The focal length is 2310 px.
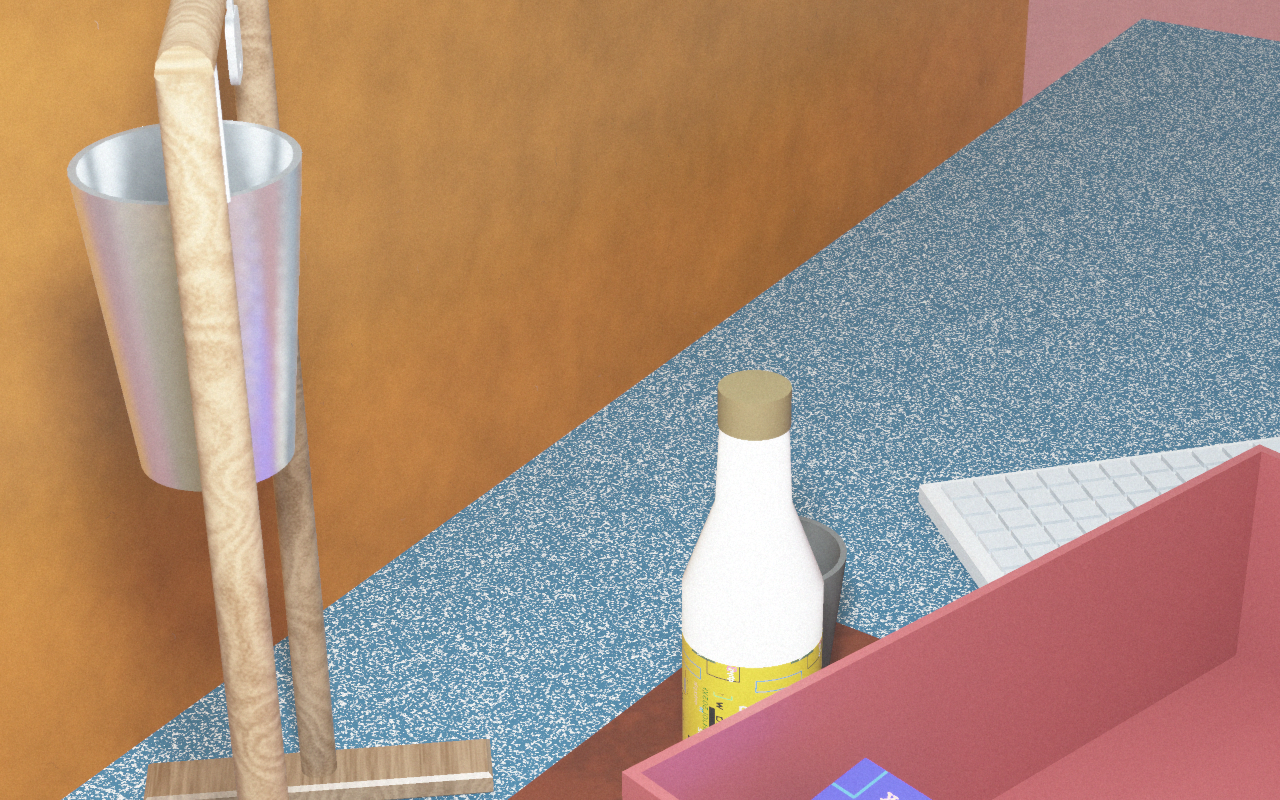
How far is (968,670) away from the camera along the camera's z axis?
3.320 feet

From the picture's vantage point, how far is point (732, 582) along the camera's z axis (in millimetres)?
950

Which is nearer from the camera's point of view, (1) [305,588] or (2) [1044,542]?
(1) [305,588]

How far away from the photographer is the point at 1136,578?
3.531 feet

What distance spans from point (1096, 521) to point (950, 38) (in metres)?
0.847

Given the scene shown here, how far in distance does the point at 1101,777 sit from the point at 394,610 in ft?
1.240

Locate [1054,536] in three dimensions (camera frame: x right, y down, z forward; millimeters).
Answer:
(223, 73, 1243)

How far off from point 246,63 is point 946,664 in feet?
1.278

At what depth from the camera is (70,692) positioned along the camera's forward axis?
1238 millimetres

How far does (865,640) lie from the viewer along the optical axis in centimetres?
118.6

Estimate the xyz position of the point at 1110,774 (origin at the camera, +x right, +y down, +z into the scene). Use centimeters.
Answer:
(21.9, 17.5, 107.8)

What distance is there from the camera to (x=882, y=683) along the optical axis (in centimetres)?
97.3

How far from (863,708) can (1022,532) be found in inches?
11.97

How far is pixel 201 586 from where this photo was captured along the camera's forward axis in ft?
4.303

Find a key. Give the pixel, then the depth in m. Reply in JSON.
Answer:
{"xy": [233, 43], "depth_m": 0.828}

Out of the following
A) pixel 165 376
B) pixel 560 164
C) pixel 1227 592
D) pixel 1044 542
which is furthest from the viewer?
pixel 560 164

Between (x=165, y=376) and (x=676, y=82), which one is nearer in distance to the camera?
(x=165, y=376)

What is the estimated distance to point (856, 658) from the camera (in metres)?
0.957
